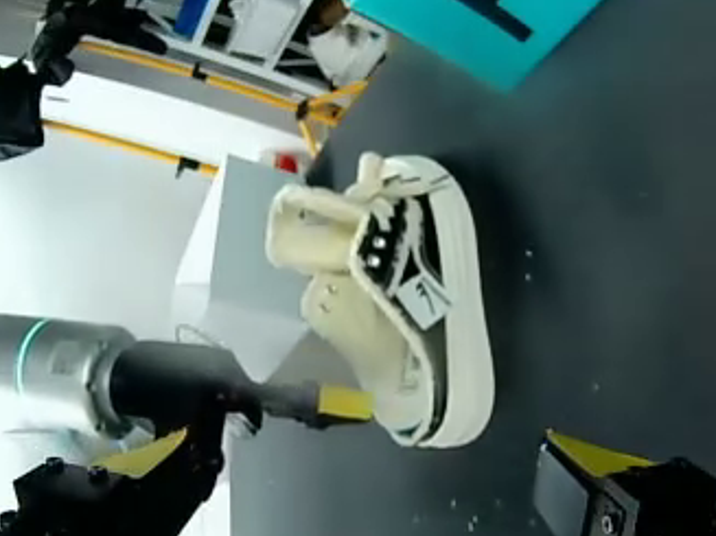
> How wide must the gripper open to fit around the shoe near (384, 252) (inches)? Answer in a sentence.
The real width of the shoe near (384, 252) is roughly 4.9 in.
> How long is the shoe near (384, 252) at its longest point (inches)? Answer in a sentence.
Measured along its longest side, the shoe near (384, 252) is about 7.4 in.
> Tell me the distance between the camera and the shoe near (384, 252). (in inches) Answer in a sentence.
From the viewpoint of this photo, the shoe near (384, 252) is 12.2 in away.
